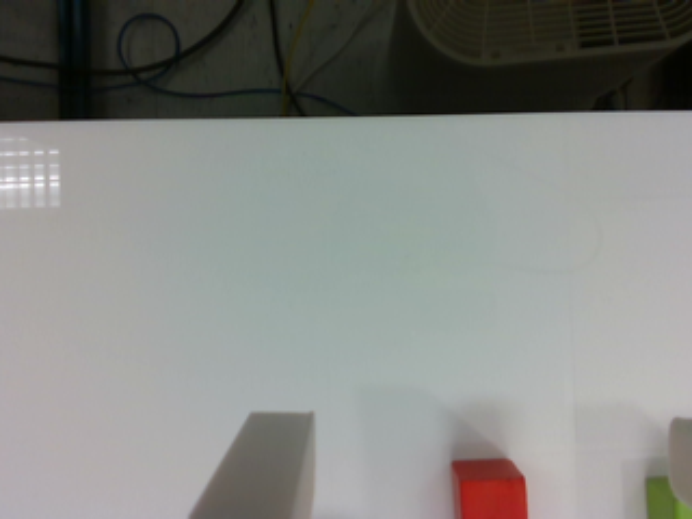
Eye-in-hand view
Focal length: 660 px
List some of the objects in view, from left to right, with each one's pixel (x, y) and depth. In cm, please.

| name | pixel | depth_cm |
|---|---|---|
| black cable | [215, 33] | 124.2 |
| beige plastic fan | [444, 55] | 82.4 |
| red block | [491, 487] | 28.5 |

